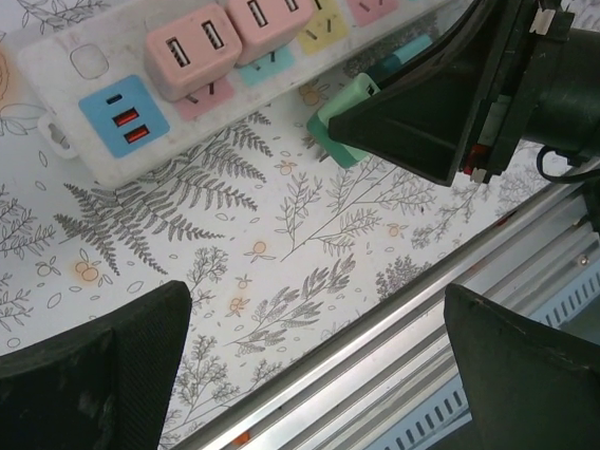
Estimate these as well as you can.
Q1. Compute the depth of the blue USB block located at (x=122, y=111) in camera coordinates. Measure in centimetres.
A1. 21.9 centimetres

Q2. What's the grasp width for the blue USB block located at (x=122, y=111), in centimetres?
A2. 3.4 centimetres

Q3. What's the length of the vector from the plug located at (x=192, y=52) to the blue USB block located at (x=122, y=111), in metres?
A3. 0.060 metres

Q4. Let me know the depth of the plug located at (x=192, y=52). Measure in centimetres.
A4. 18.5 centimetres

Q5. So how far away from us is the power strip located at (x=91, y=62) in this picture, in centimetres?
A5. 21.0 centimetres

